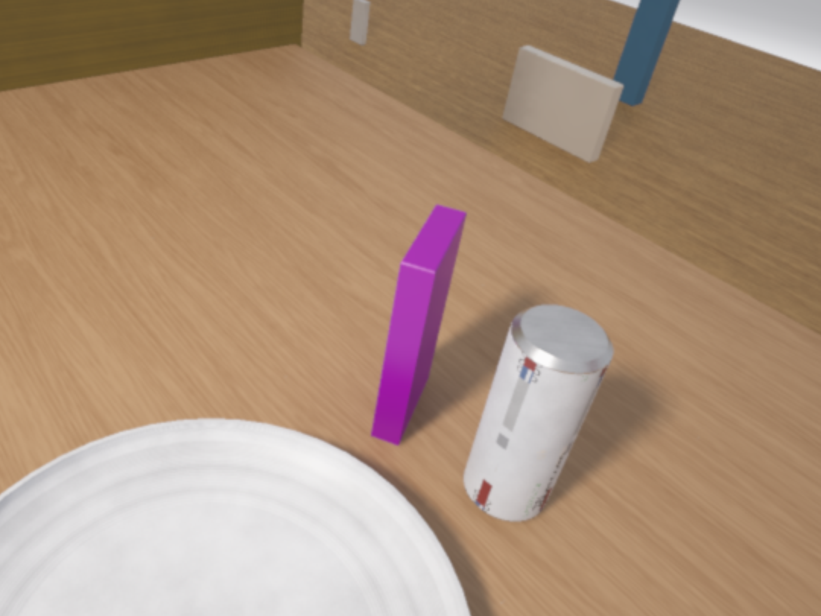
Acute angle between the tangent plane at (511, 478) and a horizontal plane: 90°
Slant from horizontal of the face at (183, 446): 37°
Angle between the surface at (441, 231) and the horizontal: 0°
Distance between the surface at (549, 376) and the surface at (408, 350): 93 millimeters
